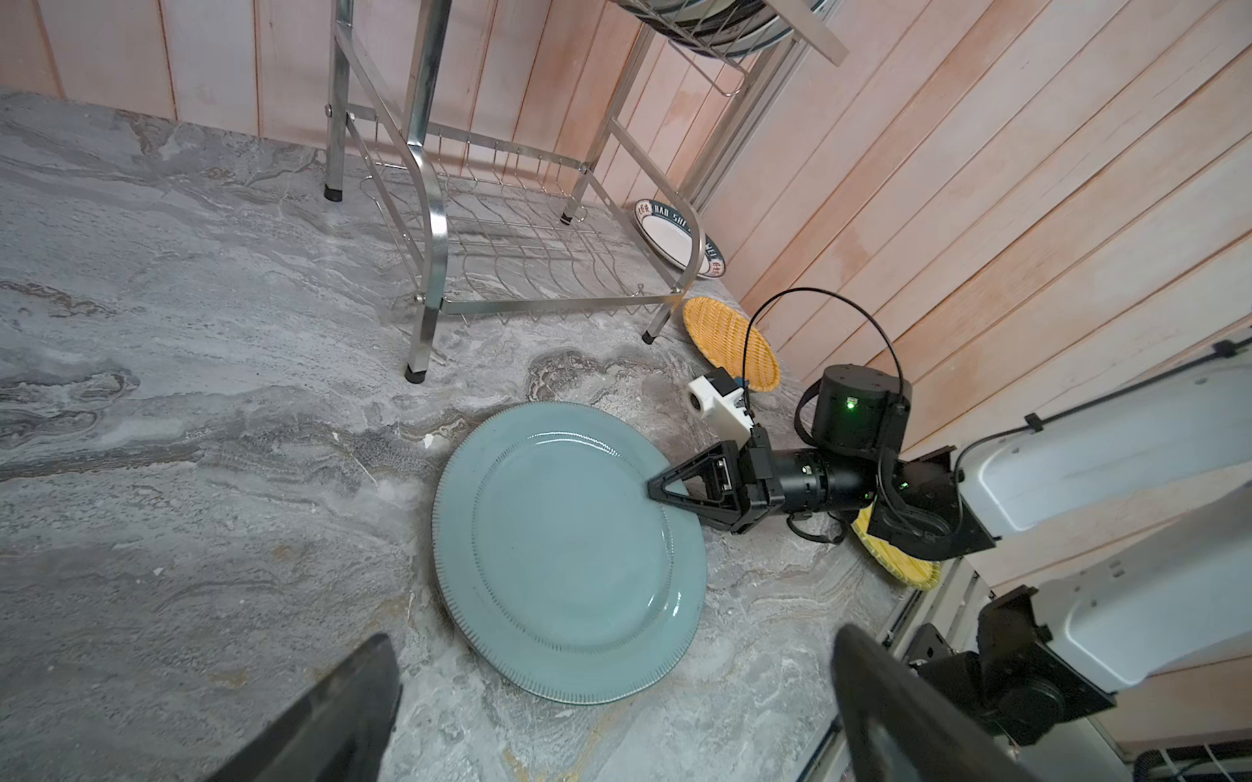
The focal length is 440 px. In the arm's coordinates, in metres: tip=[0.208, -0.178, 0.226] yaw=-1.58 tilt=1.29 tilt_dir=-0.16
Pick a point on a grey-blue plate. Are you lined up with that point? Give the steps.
Grey-blue plate: at (571, 568)
Going straight down, the gripper lands at: (427, 776)
Gap right in the image ≈ 0.071 m
Gap up in the image ≈ 0.120 m
Image right, in the arm's axes = (cos(yaw), sin(yaw)) = (cos(-1.58), sin(-1.58)) = (-0.009, -1.000)
Image up, in the arm's axes = (-sin(yaw), cos(yaw)) = (1.000, -0.009)
Move = gap right * image right + gap up * image up = 0.071 * (-0.009, -1.000) + 0.120 * (1.000, -0.009) = (0.119, -0.072) m
New position = tip + move = (0.208, -0.178) + (0.119, -0.072) = (0.327, -0.250) m
Length of the move = sqrt(0.119^2 + (-0.072)^2) = 0.139 m
Lined up (within 0.02 m)? 0.139 >= 0.02, so no
